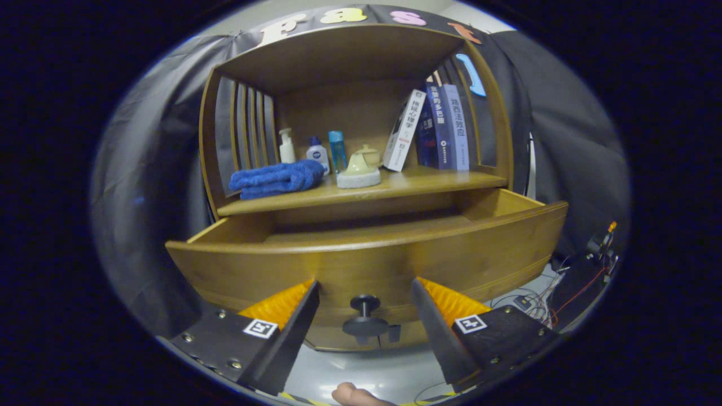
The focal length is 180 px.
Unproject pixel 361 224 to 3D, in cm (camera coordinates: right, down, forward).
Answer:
(-0.8, 4.0, 44.6)

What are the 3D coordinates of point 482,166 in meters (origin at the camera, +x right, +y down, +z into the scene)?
(0.249, -0.106, 0.323)

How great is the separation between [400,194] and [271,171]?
23.7 cm

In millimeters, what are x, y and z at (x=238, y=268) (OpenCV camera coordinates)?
(-120, 63, 137)

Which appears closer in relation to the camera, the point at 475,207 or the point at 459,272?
the point at 459,272

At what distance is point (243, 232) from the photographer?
318mm

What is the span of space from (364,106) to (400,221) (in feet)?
1.447

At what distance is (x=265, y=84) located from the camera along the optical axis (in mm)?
371

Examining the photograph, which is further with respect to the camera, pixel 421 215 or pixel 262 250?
pixel 421 215

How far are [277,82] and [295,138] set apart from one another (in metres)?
0.242

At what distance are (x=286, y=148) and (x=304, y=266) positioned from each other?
484mm

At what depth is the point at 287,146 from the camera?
49.4 centimetres

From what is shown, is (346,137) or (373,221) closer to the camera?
(373,221)

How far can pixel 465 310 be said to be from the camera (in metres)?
0.081

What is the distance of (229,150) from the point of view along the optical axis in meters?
0.548

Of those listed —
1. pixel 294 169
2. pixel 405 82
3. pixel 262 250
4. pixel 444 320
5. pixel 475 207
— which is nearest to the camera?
pixel 444 320

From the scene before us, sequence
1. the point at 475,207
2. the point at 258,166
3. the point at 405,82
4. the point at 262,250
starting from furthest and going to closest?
the point at 405,82 > the point at 258,166 > the point at 475,207 > the point at 262,250

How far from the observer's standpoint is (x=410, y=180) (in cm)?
31.6

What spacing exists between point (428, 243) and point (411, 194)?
0.144 metres

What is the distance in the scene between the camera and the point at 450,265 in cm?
13.9

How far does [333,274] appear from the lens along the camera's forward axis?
0.137 m

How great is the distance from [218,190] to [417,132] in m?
0.549

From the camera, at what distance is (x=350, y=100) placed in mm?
513
